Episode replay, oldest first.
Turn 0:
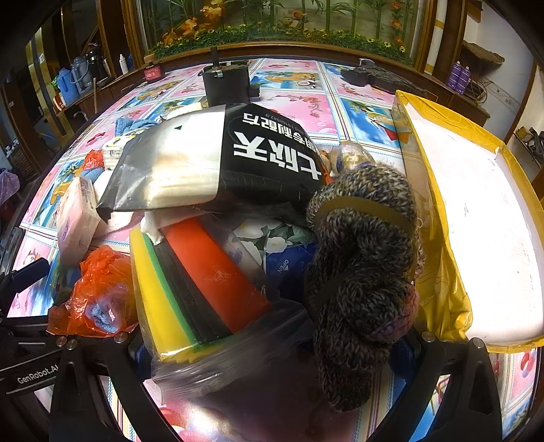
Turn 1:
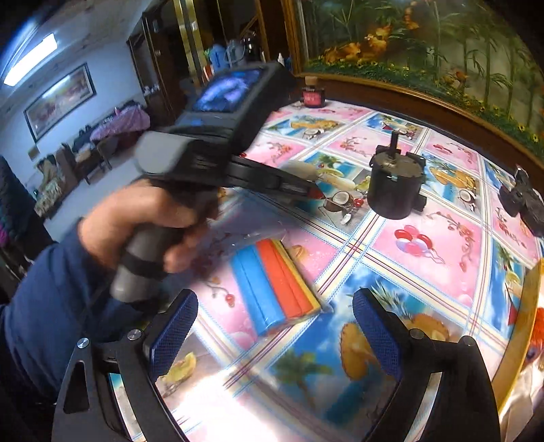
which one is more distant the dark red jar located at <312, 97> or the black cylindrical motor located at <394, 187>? The dark red jar
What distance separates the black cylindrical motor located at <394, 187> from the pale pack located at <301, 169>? 14.4 centimetres
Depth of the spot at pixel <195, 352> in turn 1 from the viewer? 14.2 centimetres
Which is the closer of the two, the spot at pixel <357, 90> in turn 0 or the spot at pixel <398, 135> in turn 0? The spot at pixel <398, 135> in turn 0
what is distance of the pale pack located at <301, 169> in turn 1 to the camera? 28.6 centimetres
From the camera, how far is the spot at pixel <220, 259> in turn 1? 20.2 centimetres
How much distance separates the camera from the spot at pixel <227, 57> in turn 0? 42.0 centimetres
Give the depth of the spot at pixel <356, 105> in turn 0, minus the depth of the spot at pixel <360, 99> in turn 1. -71.8 centimetres
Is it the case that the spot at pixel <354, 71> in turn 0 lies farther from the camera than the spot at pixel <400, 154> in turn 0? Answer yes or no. Yes
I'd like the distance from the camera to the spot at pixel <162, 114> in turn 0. 22.3 centimetres
